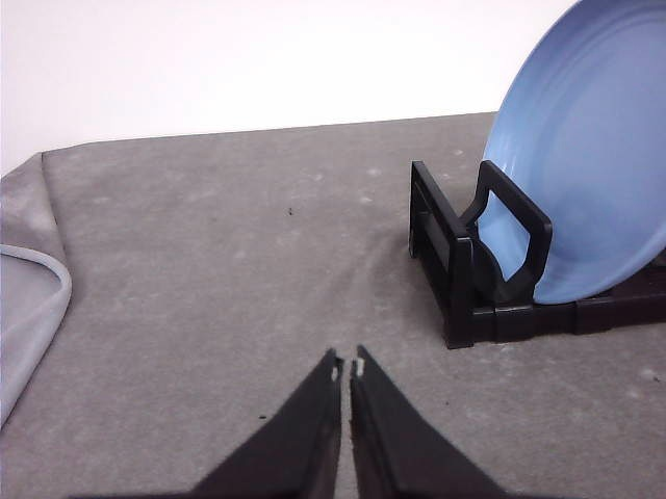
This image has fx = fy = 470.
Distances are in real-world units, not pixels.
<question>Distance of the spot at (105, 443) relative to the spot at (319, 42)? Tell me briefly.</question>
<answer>Straight line: 56.0 cm.</answer>
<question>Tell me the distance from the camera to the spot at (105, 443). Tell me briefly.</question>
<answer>24.6 cm, roughly.</answer>
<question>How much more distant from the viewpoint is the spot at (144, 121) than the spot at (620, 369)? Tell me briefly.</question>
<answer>By about 41.4 cm.</answer>
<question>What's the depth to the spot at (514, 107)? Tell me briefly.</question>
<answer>37.3 cm or so.</answer>
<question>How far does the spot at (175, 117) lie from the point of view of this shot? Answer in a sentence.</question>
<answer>It's roughly 68.3 cm from the lens.</answer>
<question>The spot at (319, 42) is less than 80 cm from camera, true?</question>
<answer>yes</answer>
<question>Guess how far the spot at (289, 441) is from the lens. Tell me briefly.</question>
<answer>7.9 cm.</answer>
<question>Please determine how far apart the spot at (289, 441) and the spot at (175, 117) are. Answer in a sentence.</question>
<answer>That's roughly 68.5 cm.</answer>
